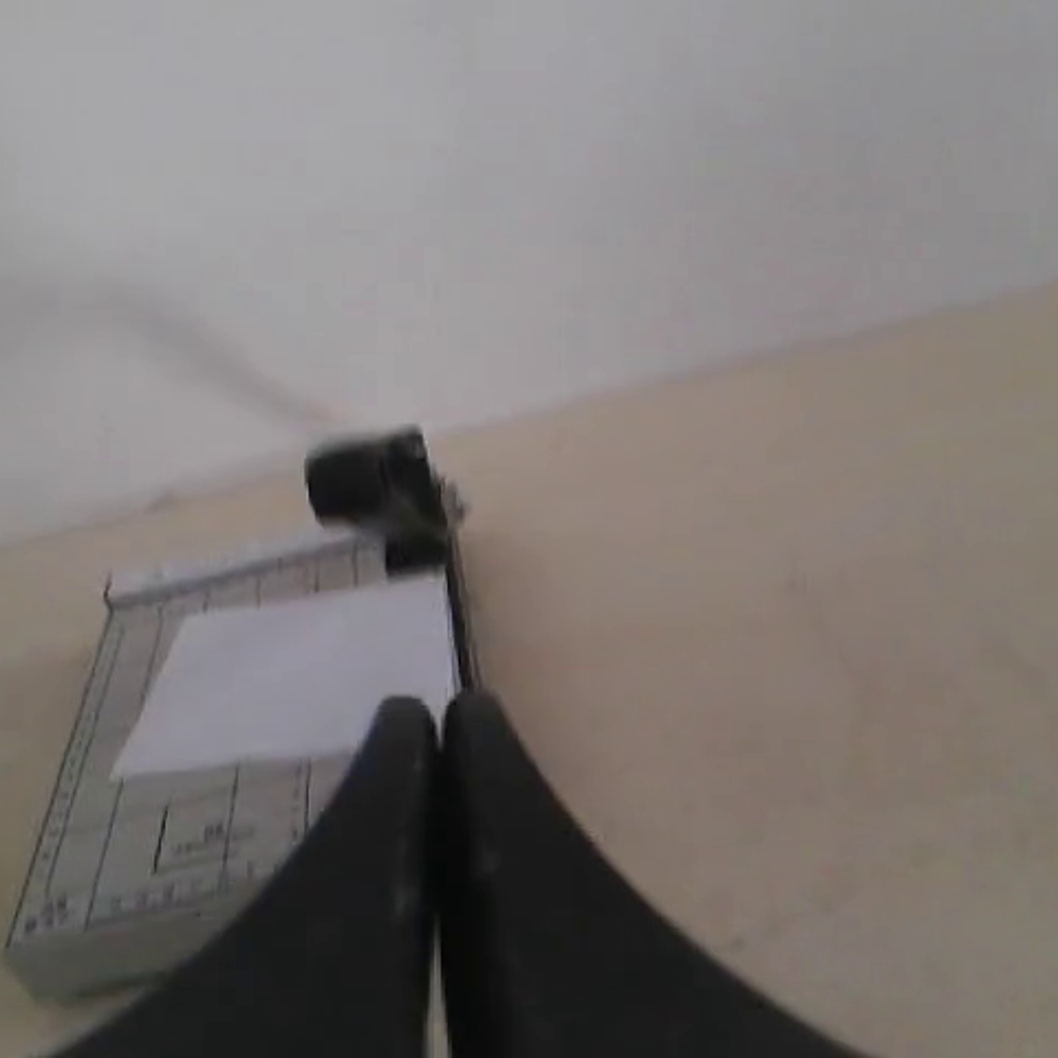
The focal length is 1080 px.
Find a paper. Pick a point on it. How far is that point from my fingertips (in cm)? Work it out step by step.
Where the fingertips would meet: at (438, 769), depth ≈ 12.0 cm
Paper: at (278, 682), depth ≈ 45.9 cm
Forward = object depth - fingertip depth = 45.9 - 12.0 = 33.9 cm
Right of the fingertips ≈ -6.9 cm
Down from the fingertips ≈ 5.3 cm
Straight-line distance = √(forward² + right² + down²) = √(33.9² + (-6.9)² + 5.3²) = 35.0 cm
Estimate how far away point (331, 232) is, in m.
0.611
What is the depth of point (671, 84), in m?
0.574
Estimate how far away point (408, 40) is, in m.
0.556
